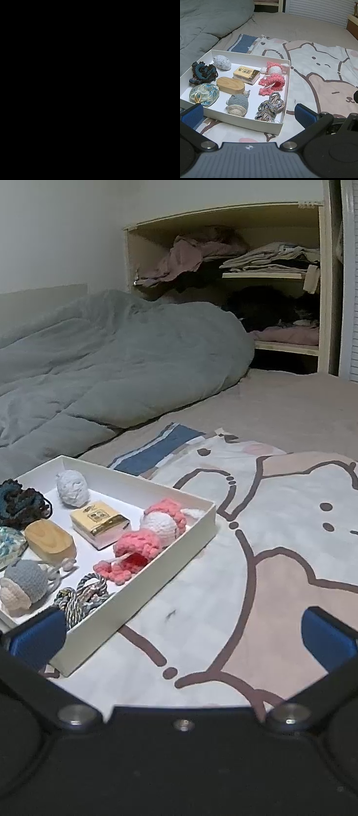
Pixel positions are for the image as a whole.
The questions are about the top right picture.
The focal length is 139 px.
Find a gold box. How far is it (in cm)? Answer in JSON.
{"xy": [246, 75], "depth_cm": 42.1}
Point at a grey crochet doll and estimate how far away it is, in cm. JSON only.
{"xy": [237, 105], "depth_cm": 30.8}
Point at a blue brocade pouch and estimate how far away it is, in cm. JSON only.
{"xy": [203, 94], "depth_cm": 35.5}
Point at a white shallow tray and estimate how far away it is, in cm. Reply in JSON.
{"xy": [190, 72], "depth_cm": 42.1}
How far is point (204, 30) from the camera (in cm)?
59.5
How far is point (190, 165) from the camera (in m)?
0.04
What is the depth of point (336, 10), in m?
0.98
